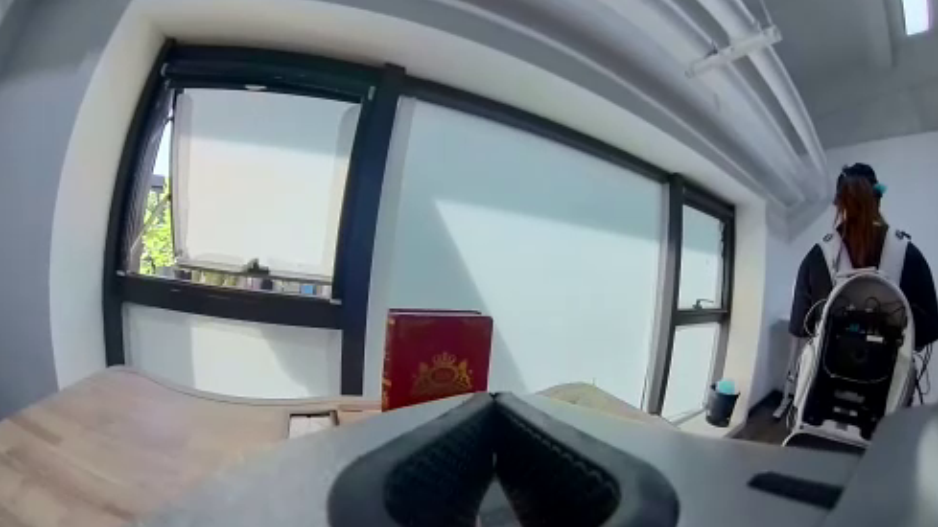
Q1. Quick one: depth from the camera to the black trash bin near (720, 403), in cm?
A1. 159.9

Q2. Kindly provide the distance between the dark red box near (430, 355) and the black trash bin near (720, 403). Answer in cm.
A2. 226.9

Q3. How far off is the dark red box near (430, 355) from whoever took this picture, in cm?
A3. 43.1

